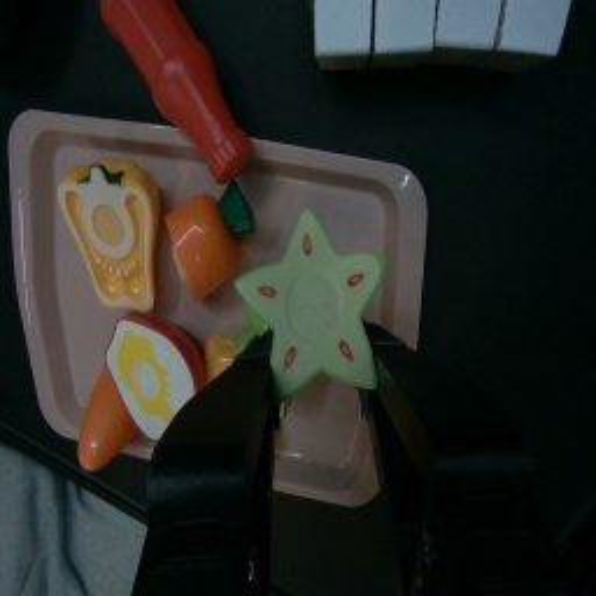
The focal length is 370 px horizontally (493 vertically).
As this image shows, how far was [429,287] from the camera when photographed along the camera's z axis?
0.17 metres

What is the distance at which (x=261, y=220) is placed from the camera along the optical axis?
0.18 meters

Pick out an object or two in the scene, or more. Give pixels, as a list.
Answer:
- carrot [206, 245]
- pink tray [396, 199]
- red chili [187, 82]

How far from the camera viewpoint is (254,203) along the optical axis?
0.18 metres
